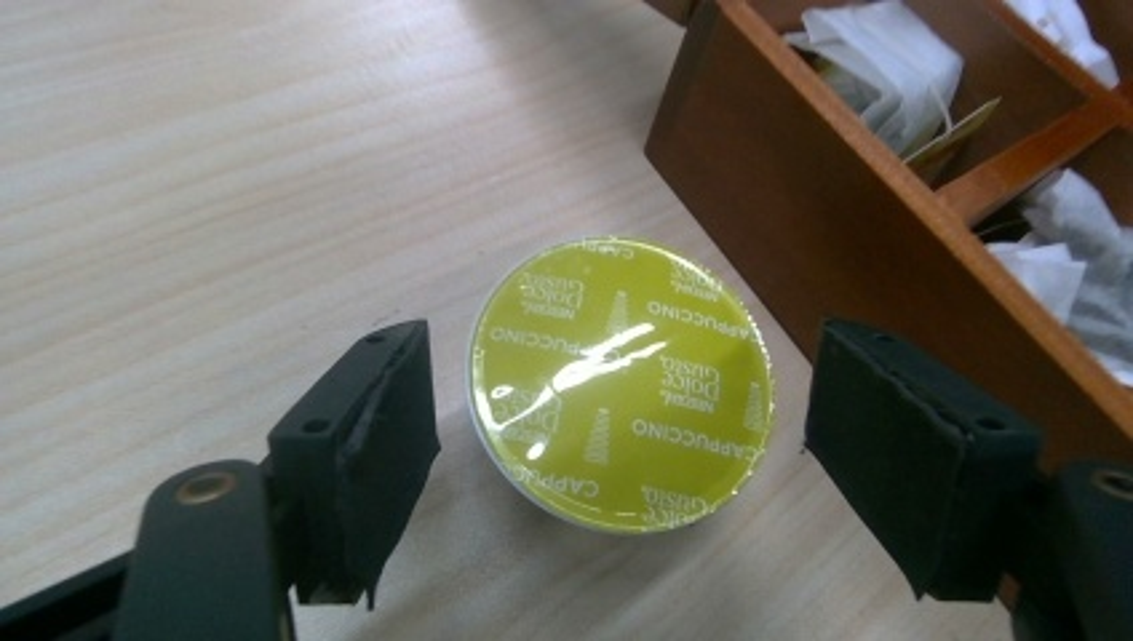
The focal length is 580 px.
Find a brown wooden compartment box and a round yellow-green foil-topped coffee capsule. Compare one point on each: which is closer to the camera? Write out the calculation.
Brown wooden compartment box: at (851, 244), depth: about 11.8 cm
Round yellow-green foil-topped coffee capsule: at (618, 372), depth: about 9.8 cm
Comparison: 9.8 < 11.8
Closer to the camera: round yellow-green foil-topped coffee capsule
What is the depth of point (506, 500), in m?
0.12
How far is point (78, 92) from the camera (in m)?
0.15
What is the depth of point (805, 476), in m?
0.13
